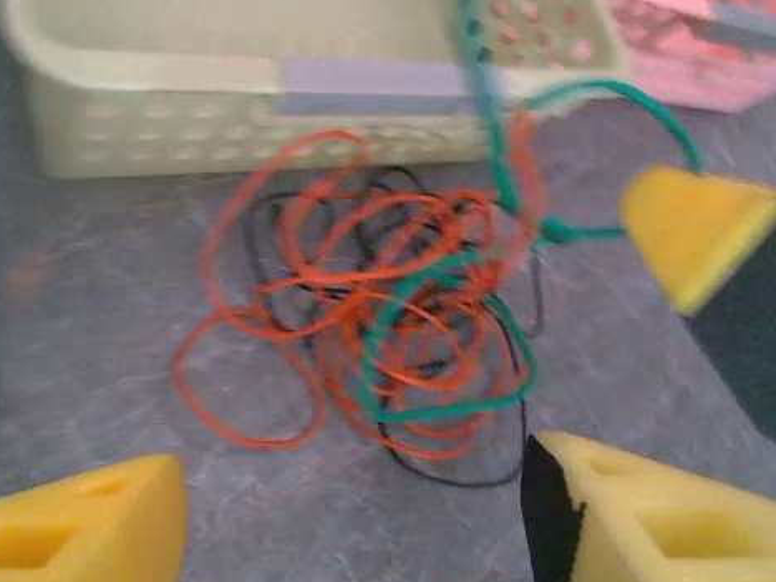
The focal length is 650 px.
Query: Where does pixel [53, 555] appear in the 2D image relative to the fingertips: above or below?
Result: below
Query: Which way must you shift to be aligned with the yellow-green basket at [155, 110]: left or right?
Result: left
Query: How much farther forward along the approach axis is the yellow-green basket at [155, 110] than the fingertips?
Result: approx. 11.3 centimeters
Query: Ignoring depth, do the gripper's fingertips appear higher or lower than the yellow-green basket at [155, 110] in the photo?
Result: lower
